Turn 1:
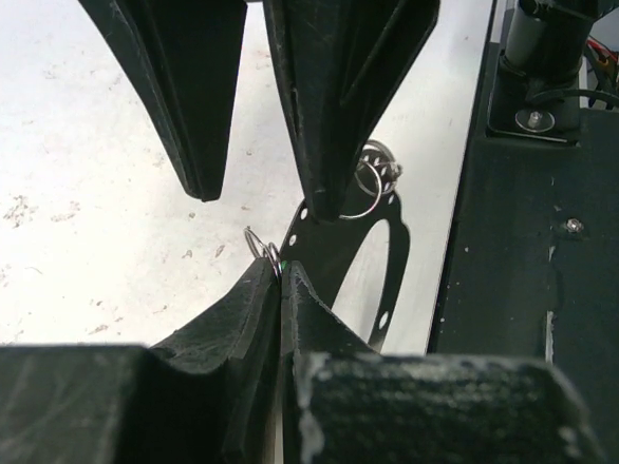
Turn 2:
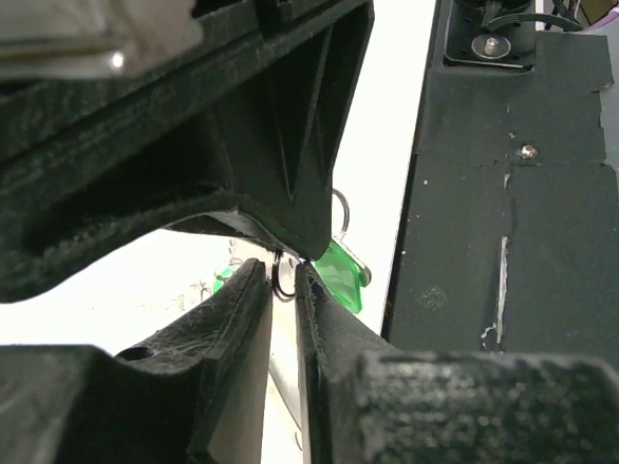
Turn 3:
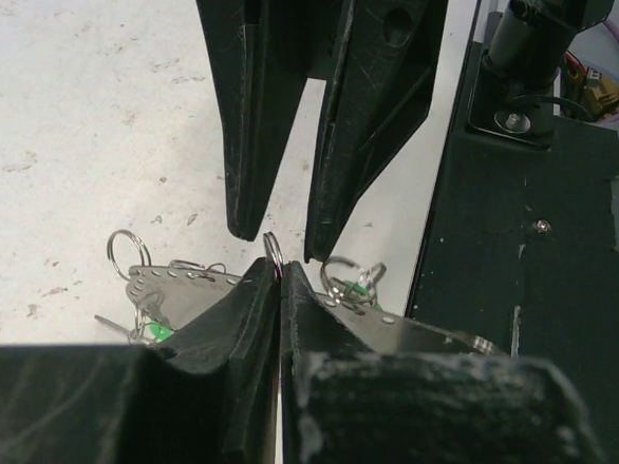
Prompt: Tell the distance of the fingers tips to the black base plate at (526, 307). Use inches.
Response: 8.3 inches

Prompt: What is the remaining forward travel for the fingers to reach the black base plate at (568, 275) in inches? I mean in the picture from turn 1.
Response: 3.0 inches

